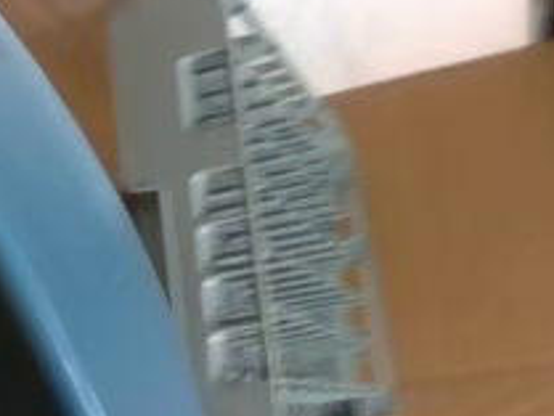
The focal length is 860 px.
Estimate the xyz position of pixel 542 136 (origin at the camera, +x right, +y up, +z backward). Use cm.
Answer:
(37.1, 10.2, -124.6)

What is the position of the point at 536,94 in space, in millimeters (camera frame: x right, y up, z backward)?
(369, 164, -1261)

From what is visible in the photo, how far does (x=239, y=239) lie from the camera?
629 millimetres

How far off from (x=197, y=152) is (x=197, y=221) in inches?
2.13

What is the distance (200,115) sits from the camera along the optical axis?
2.167 ft

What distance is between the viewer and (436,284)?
1246 millimetres

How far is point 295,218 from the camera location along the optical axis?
0.90 metres

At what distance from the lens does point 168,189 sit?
0.65 meters

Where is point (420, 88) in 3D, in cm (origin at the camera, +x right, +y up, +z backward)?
(21.2, 18.0, -131.0)

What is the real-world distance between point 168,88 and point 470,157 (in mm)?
699

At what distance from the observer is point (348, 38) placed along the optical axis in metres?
1.11

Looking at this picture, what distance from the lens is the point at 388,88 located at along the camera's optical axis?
132.3cm

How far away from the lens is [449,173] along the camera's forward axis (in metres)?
1.27

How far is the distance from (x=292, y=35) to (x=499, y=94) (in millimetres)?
371

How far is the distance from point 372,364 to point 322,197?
24.4cm

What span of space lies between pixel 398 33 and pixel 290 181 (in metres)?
0.33

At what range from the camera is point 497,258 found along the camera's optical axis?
1232 millimetres

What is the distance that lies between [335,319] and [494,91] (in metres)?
0.48
